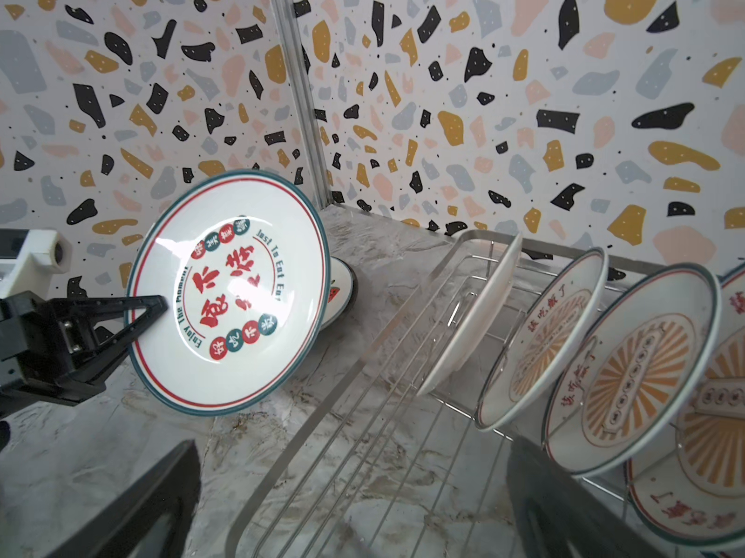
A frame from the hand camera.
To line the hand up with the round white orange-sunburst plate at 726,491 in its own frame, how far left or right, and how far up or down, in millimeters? Go 231 millimeters to the right and 110 millimeters down.
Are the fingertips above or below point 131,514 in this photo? In the photo, the fingertips are above point 131,514.
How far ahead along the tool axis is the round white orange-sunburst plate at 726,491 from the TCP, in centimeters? Approx. 5.2 centimeters.
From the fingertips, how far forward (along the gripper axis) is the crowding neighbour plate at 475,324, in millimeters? About 137 millimeters.
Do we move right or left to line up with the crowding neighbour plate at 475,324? It's right for the crowding neighbour plate at 475,324.
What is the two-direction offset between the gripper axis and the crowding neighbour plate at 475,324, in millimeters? To line the gripper up with the crowding neighbour plate at 475,324 in its own frame, it should move 95 millimeters to the right and 51 millimeters down.
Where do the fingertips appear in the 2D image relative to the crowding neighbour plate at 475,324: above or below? In the 2D image, the fingertips are below the crowding neighbour plate at 475,324.
